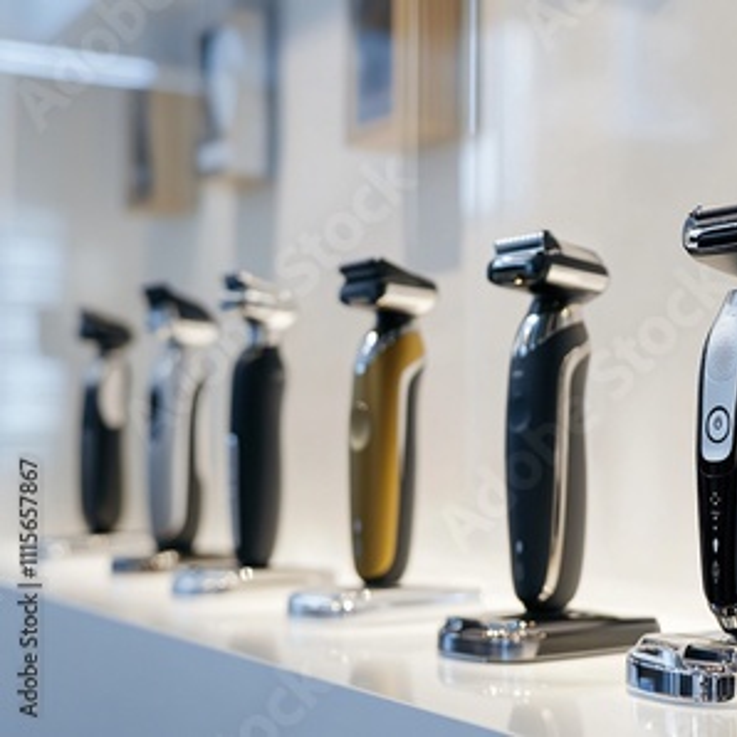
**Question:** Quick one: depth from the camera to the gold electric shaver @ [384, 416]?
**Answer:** 112.9 cm.

